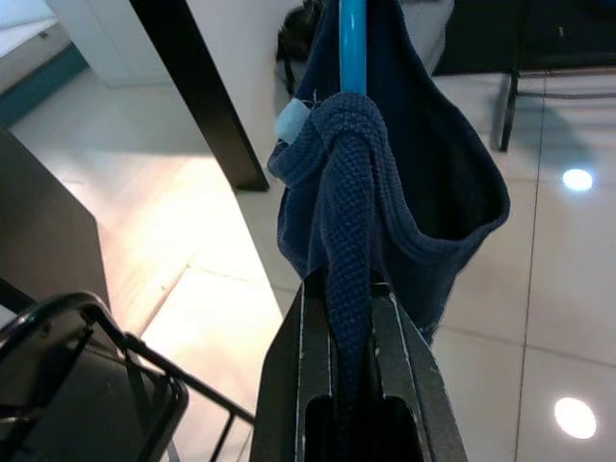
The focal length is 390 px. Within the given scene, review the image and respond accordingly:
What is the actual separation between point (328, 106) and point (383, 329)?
5.1cm

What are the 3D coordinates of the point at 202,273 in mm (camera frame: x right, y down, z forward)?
(-311, 130, 1138)

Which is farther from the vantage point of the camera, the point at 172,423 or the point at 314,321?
the point at 172,423

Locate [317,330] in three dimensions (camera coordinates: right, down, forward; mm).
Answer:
(1, 19, 73)

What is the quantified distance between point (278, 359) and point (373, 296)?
0.023 m

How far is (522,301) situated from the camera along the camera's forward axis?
89.3 cm

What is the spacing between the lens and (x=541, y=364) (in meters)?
0.803

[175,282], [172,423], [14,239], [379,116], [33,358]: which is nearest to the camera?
[379,116]

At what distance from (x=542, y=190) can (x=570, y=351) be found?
467mm

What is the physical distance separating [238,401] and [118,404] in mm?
351

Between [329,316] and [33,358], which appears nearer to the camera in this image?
[329,316]

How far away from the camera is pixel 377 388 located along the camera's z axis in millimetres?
65

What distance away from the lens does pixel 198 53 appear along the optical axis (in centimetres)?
102.0

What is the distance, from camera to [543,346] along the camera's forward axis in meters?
0.823

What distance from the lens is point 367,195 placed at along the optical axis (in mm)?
81

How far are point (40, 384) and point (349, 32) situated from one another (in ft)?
1.650

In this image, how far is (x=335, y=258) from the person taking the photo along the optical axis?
0.256 feet

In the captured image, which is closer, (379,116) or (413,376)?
(413,376)

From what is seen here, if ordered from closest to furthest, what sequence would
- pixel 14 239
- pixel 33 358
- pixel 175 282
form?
pixel 33 358
pixel 14 239
pixel 175 282

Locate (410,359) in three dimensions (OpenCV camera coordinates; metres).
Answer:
(0.018, 0.023, 0.068)

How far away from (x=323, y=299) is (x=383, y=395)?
2.3cm

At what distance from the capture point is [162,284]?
1152 millimetres

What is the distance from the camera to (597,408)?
73.7 cm
